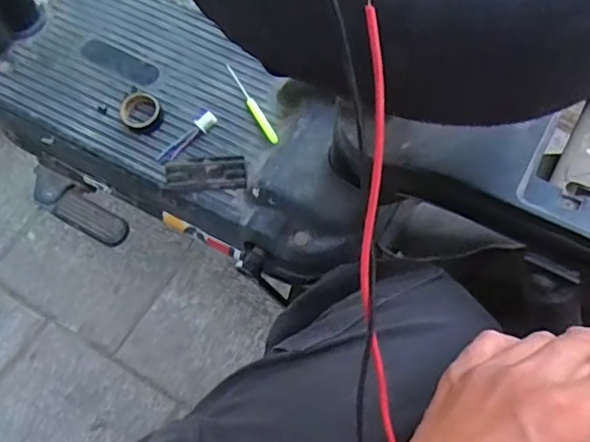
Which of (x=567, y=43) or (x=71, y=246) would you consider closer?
(x=567, y=43)

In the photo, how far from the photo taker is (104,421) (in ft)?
2.620

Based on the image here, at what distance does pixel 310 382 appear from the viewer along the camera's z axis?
38.8cm

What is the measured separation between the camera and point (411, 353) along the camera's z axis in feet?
1.240

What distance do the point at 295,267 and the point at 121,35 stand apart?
1.259 ft

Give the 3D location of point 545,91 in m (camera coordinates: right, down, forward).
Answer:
(0.116, -0.060, 0.276)

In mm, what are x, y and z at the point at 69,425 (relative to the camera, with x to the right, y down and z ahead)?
(-296, 269, 797)

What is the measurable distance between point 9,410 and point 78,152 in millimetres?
374

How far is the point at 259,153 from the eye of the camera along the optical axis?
0.645 meters

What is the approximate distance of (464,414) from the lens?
0.942ft

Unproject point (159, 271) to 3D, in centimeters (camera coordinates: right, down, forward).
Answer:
(-20.1, 7.6, 89.9)

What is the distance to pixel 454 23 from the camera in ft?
0.833

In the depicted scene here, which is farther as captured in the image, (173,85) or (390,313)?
(173,85)

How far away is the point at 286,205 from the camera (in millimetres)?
588

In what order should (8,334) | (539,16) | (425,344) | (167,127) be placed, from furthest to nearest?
1. (8,334)
2. (167,127)
3. (425,344)
4. (539,16)

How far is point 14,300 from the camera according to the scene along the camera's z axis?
866mm

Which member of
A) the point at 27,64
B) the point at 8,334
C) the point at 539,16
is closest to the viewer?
the point at 539,16

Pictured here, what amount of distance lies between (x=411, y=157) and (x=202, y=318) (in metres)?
0.519

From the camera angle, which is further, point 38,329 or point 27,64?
point 38,329

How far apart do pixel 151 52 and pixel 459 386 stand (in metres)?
0.574

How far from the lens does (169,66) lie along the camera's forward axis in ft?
2.335

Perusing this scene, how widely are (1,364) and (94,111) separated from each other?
387 mm

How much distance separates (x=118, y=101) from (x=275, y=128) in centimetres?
18.0
